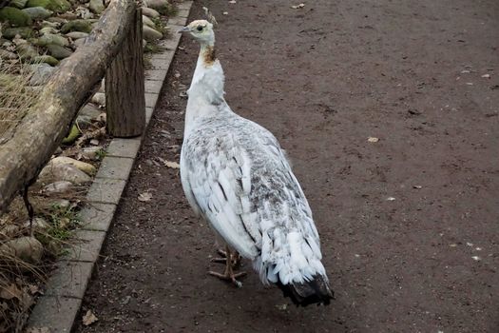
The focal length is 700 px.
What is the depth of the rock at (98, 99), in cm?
563.7
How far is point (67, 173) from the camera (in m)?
4.461
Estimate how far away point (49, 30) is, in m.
6.277
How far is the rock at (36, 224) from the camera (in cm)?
386.5
